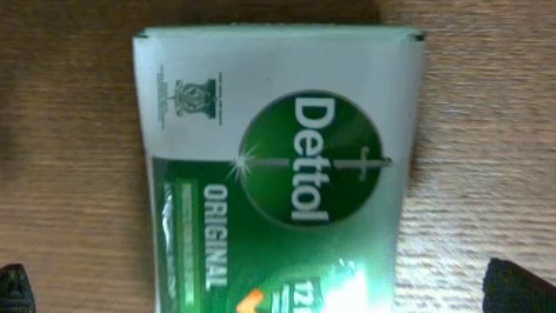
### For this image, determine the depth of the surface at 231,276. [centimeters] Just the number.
9.6

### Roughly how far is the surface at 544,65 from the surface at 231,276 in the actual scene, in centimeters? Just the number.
9.3

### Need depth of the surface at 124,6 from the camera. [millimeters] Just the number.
105

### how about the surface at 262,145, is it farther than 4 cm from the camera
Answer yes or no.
Yes.

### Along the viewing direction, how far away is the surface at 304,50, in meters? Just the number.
0.083

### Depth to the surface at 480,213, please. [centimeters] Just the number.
12.6

